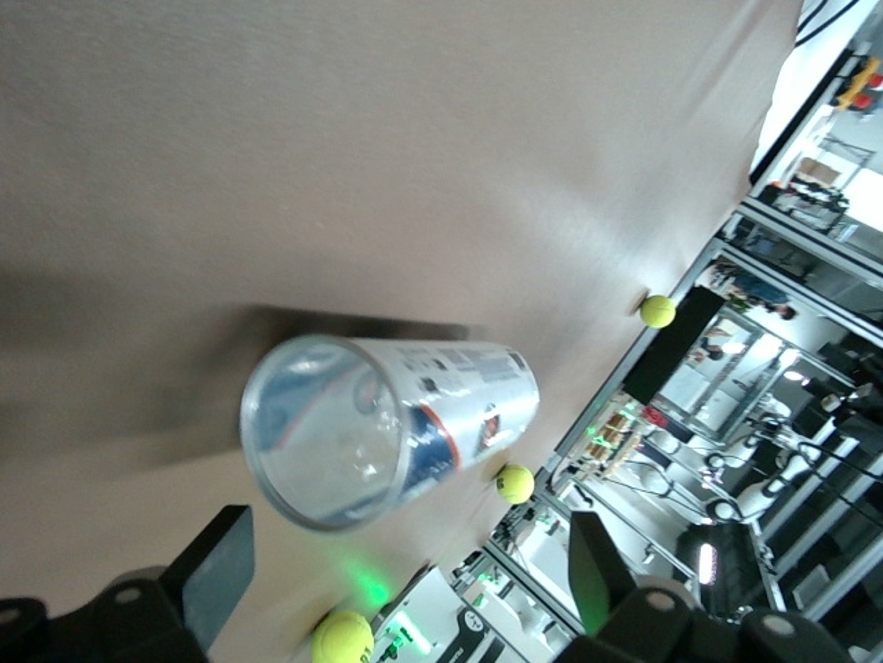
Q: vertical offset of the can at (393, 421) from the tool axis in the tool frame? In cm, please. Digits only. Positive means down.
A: -2.3
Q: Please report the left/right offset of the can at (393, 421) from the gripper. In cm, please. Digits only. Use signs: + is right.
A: -1.1
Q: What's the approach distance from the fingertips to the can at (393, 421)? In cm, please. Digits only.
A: 5.7
